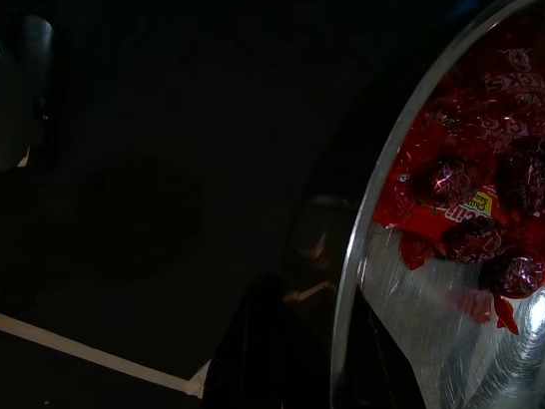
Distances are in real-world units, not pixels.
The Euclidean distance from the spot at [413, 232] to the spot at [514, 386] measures 9 cm.
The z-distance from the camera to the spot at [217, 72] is 65 cm.
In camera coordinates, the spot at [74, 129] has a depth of 61 cm.
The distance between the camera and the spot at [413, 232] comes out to 14 cm.
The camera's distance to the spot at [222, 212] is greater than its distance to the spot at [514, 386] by 52 cm.
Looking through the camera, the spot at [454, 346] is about 15 cm away.
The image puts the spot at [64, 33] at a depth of 58 cm.
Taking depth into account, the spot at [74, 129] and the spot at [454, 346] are 61 cm apart.
